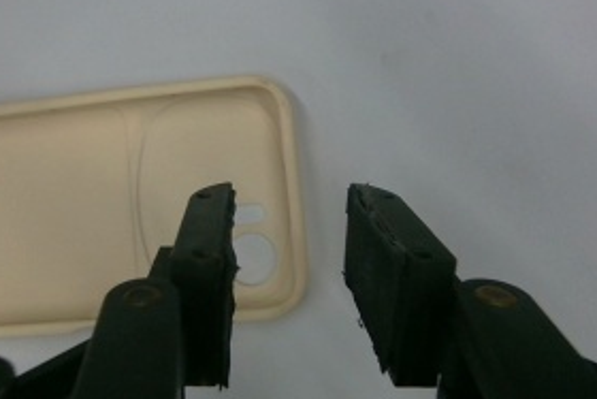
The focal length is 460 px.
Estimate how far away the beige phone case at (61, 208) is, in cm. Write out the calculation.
Actual size ~ 8.3 cm
Edges: (54, 100), (70, 329)
Size in pixels = sqrt((70 - 54)**2 + (329 - 100)**2) = 230 px
Depth = focal length * actual size / size in pixels = 460 * 8.3 / 230 = 16.6 cm
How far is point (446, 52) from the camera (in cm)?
15.9
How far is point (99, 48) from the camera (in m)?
0.17
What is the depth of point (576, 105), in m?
0.15
